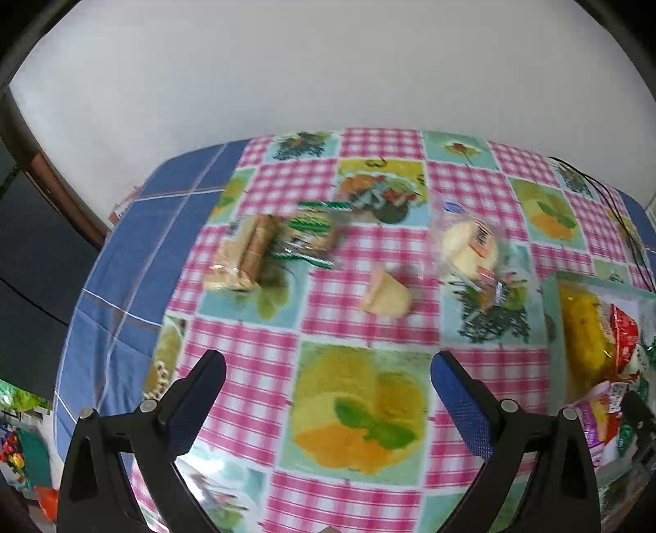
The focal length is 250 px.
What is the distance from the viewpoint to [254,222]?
0.825 feet

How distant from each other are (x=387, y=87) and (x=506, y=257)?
300 mm

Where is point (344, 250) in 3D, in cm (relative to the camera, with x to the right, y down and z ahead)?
(1.8, -3.2, 25.5)

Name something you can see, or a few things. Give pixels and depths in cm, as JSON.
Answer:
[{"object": "worktop", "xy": [361, 328], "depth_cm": 21.3}]

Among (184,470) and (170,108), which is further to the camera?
(170,108)

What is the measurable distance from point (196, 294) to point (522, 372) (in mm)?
343

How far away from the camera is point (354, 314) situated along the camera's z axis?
0.22m

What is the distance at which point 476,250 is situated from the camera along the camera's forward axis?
0.611 ft

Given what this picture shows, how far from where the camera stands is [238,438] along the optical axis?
0.18 m

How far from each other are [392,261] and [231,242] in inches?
6.27

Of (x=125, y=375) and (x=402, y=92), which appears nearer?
(x=125, y=375)

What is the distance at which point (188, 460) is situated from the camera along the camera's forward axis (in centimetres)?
16.9

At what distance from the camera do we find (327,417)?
0.18 metres

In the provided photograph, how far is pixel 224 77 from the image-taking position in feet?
1.04

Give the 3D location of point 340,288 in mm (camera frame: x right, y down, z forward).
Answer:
(12, 6, 236)

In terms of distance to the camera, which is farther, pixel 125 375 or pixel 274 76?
pixel 274 76

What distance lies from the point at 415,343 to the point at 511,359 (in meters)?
0.10

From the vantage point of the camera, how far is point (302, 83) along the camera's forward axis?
0.31 m
